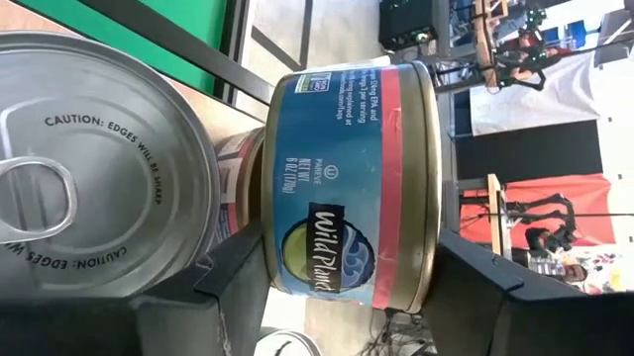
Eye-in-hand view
the blue-labelled tin @ 342,183 physical width: 0.046m.
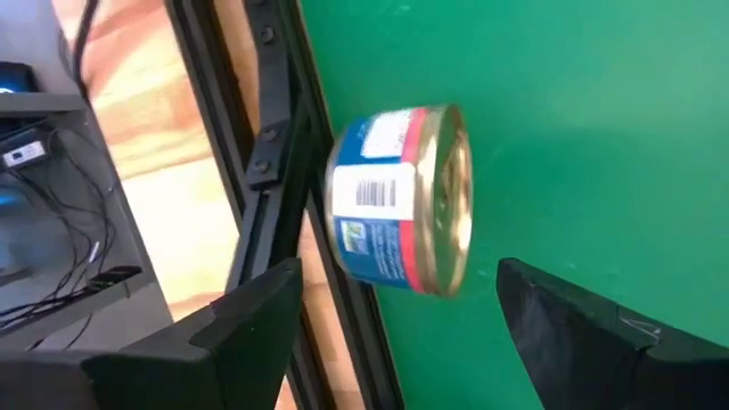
the gold-topped tin @ 406,199 physical width: 0.067m.
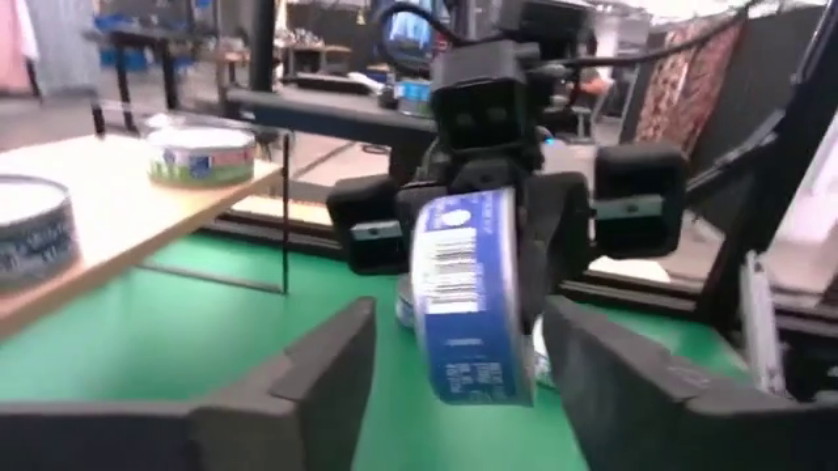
the can @ 472,295 physical width: 0.033m.
